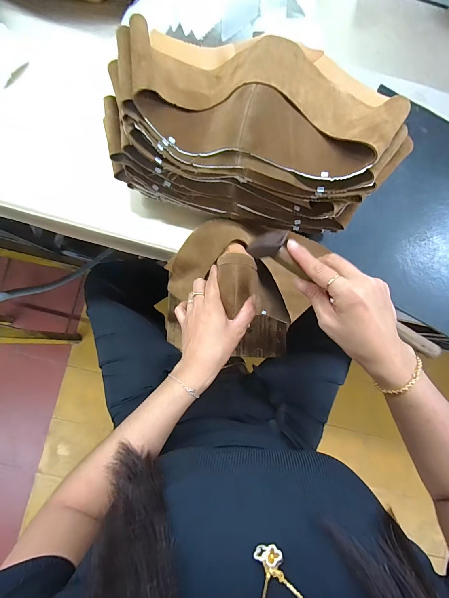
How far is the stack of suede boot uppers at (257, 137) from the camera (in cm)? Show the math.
Edges: (105, 98), (405, 158)
True size ~ 38.2 cm
Size in the image = sqrt((405 - 105)**2 + (158 - 98)**2) = 306 px
Focal length ~ 290 px
Depth = focal length * true size / size in the image = 290 * 38.2 / 306 = 36.2 cm
